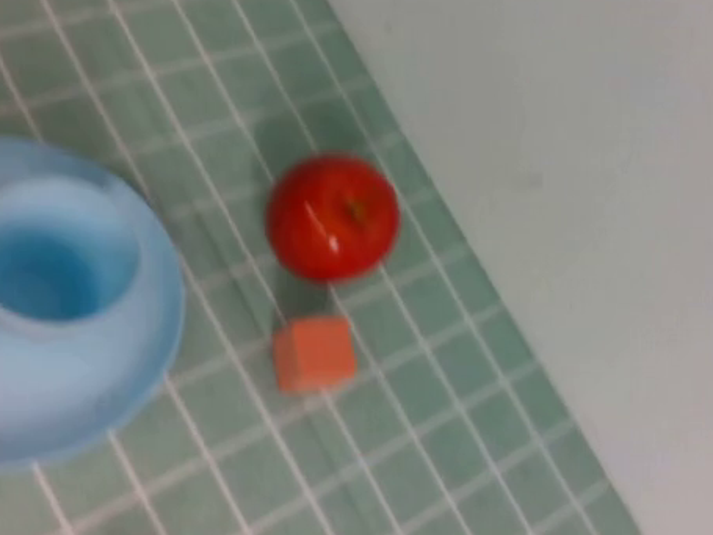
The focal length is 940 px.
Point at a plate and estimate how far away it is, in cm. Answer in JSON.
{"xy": [22, 410], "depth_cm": 50.1}
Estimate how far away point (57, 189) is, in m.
0.514
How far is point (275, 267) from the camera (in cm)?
60.7
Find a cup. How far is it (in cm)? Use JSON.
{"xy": [52, 264], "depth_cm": 52.2}
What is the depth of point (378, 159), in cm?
67.5
